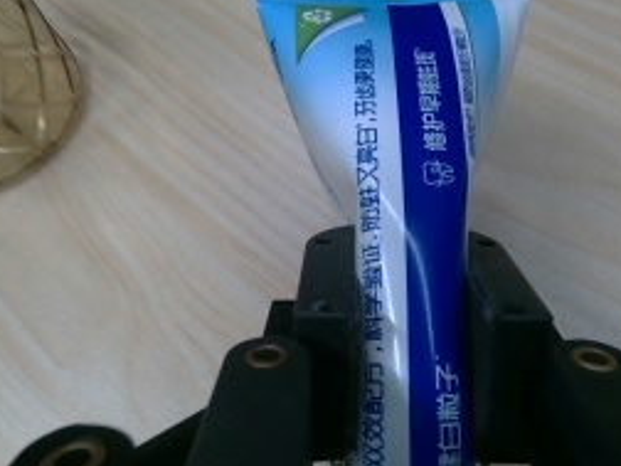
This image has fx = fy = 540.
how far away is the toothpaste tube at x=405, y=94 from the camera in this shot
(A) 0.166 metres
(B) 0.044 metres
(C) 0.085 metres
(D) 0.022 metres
(C)
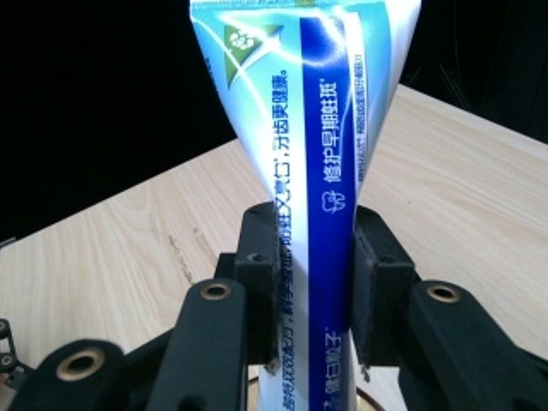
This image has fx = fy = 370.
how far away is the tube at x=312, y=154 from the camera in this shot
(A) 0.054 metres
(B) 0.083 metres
(B)
